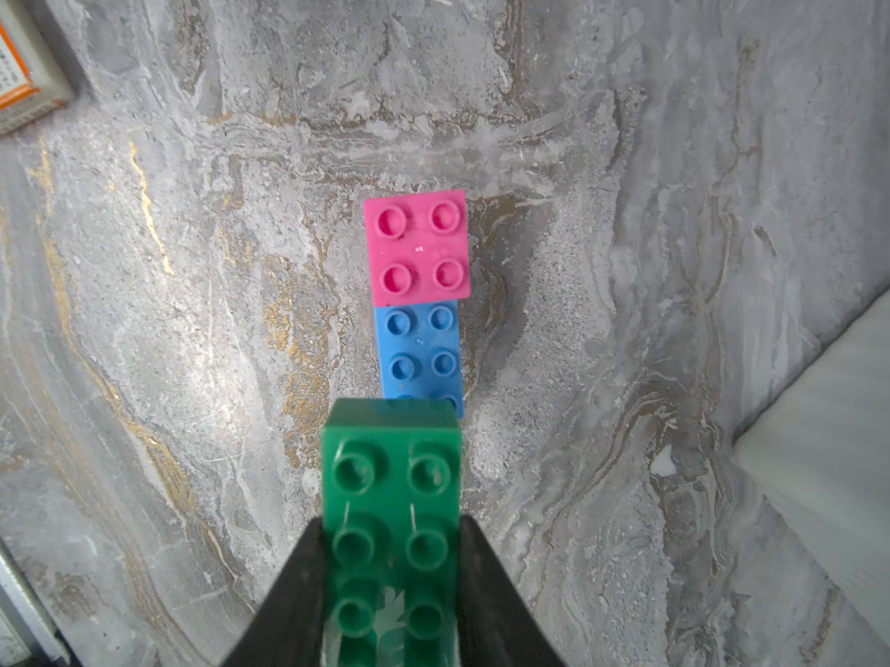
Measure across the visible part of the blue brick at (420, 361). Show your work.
Actual span ≈ 2.6 cm
Opposite edges: (379, 365), (459, 358)
Apparent span = √((459 − 379)² + (365 − 358)²) = 80 px
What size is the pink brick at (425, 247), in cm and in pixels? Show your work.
Actual span ≈ 3.1 cm
Opposite edges: (368, 253), (467, 243)
Apparent span = √((467 − 368)² + (253 − 243)²) = 100 px
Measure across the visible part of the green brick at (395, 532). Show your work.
Actual span ≈ 2.9 cm
Opposite edges: (324, 532), (457, 532)
Apparent span = 457 − 324 = 133 px
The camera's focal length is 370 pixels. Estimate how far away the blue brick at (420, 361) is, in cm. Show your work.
Distance = focal length × actual span / apparent span = 370 × 2.6 / 80 = 12.0 cm
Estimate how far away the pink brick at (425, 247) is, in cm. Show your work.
Distance = focal length × actual span / apparent span = 370 × 3.1 / 100 = 11.5 cm
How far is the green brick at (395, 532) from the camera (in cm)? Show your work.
Distance = focal length × actual span / apparent span = 370 × 2.9 / 133 = 8.1 cm
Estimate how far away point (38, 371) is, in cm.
20.2
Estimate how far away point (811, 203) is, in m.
0.233
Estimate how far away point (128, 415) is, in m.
0.211
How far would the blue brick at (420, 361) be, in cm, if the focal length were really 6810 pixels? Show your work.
Distance = focal length × actual span / apparent span = 6810 × 2.6 / 80 = 221.3 cm
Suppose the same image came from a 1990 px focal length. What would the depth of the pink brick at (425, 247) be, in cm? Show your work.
Distance = focal length × actual span / apparent span = 1990 × 3.1 / 100 = 61.7 cm
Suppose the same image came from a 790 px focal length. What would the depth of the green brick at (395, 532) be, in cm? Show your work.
Distance = focal length × actual span / apparent span = 790 × 2.9 / 133 = 17.2 cm
